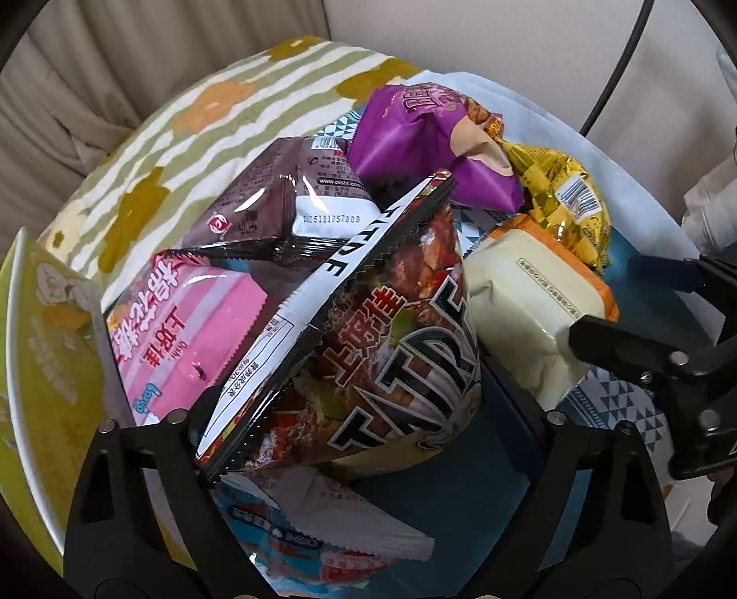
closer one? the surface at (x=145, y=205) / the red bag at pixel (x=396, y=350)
The red bag at pixel (x=396, y=350) sits closer.
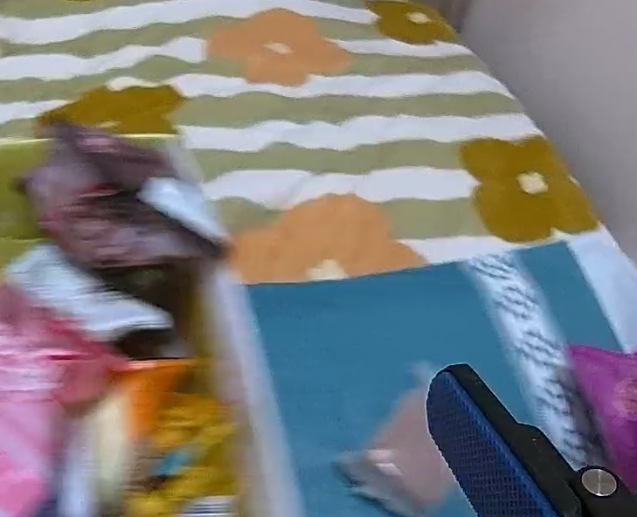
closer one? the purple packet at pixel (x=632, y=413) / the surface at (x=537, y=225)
The purple packet at pixel (x=632, y=413) sits closer.
